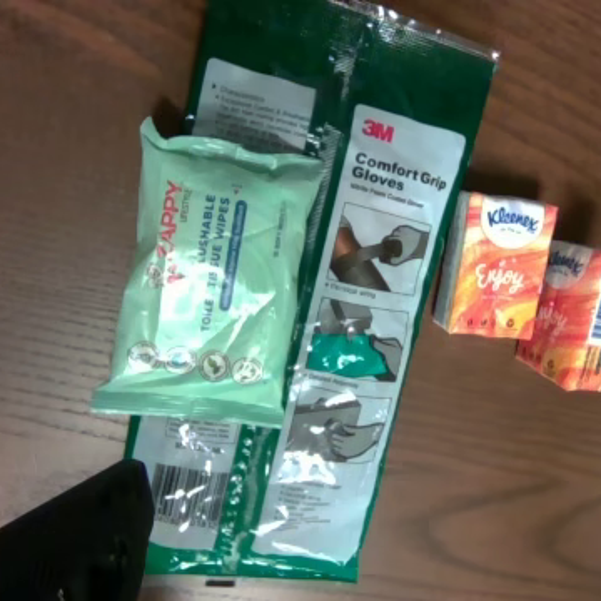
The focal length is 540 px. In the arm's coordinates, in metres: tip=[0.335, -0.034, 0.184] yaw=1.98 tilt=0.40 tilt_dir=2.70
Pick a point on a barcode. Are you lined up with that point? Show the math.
Barcode: pixel (187, 489)
Going straight down, the gripper lands at: (270, 307)
Error right in the image ≈ -0.041 m
Error up in the image ≈ -0.098 m
Image right, in the arm's axes = (cos(yaw), sin(yaw)) = (cos(1.98), sin(1.98)) = (-0.398, 0.917)
Image up, in the arm's axes = (-sin(yaw), cos(yaw)) = (-0.917, -0.398)
Move = error right · image right + error up · image up = -0.041 · (-0.398, 0.917) + (-0.098) · (-0.917, -0.398) = (0.106, 0.001) m
New position = tip + move = (0.335, -0.034) + (0.106, 0.001) = (0.441, -0.033) m
Length of the move = √(0.106² + 0.001²) = 0.106 m
Lined up (within 0.02 m)? 0.106 ≥ 0.02, so no
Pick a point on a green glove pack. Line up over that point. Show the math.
Green glove pack: pixel (348, 85)
Going straight down, the gripper lands at: (270, 307)
Error right in the image ≈ 0.041 m
Error up in the image ≈ 0.101 m
Image right, in the arm's axes = (cos(yaw), sin(yaw)) = (cos(1.98), sin(1.98)) = (-0.398, 0.917)
Image up, in the arm's axes = (-sin(yaw), cos(yaw)) = (-0.917, -0.398)
Move = error right · image right + error up · image up = 0.041 · (-0.398, 0.917) + 0.101 · (-0.917, -0.398) = (-0.109, -0.003) m
New position = tip + move = (0.335, -0.034) + (-0.109, -0.003) = (0.226, -0.037) m
Length of the move = √((-0.109)² + (-0.003)²) = 0.109 m
Lined up before the move (within 0.02 m)? 0.109 ≥ 0.02, so no
